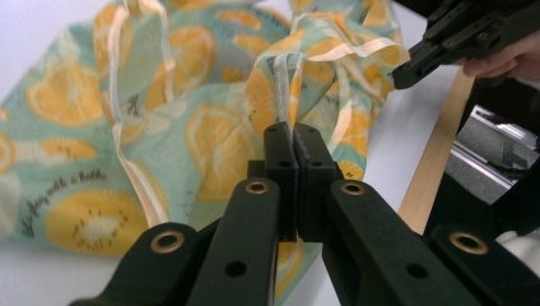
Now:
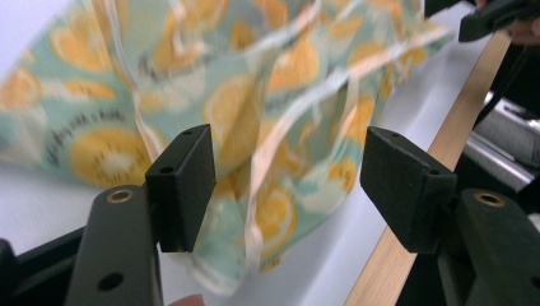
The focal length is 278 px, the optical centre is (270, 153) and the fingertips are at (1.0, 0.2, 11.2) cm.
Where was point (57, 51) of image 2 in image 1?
[33, 106]
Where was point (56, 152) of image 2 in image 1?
[31, 222]
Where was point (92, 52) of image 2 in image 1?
[71, 106]
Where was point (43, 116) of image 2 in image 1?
[17, 184]
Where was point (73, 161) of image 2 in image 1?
[50, 230]
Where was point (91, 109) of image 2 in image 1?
[70, 171]
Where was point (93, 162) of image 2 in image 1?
[72, 231]
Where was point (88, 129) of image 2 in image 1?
[67, 194]
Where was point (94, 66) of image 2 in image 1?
[74, 122]
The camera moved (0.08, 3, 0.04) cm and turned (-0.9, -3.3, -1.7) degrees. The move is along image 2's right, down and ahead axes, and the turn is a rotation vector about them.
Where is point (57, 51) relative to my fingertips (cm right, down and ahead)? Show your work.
Same point in image 1: (33, 106)
Lens distortion: small
Corrected for the turn = (33, 106) rotated by (0.9, 3.3, 1.7) degrees = (60, 97)
Shift in y = 97 - 51 = 46 px
Pixels from centre = 97 - 153 = -56 px
Depth = (focal length * move down - pixels from centre * move ahead) / shift = (278 * 3 - (-56) * 0.04) / 46 = (834 - (-2.24)) / 46 = 836.24 / 46 = 18.2 cm
Right of the camera ≈ -14.1 cm
Down from the camera ≈ -6.7 cm
From the fingertips = (right, down, depth) - fingertips = (-14.1, -6.7, 18.2) - (1.0, 0.2, 11.2) = (-15.1, -6.9, 7.0) cm
If I closed now, would that point be between the fingertips? no
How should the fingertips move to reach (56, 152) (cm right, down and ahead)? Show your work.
Same point in image 1: (31, 222)
Lens distortion: small
Corrected for the turn = (31, 222) rotated by (0.9, 3.3, 1.7) degrees = (57, 208)
Shift in y = 208 - 152 = 56 px
Pixels from centre = 208 - 153 = 55 px
Depth = (focal length * move down - pixels from centre * move ahead) / shift = (278 * 3 - 55 * 0.04) / 56 = (834 - 2.2) / 56 = 831.8 / 56 = 14.9 cm
Right of the camera = (x - centre x) * depth / focal length = (56 - 270) * 14.9 / 278 = -11.5 cm
Down from the camera = (y - centre y) * depth / focal length = (152 - 153) * 14.9 / 278 = -0.1 cm
From the fingertips = (right, down, depth) - fingertips = (-11.5, -0.1, 14.9) - (1.0, 0.2, 11.2) = (-12.5, -0.3, 3.7) cm
If I closed now, would that point be between the fingertips? no
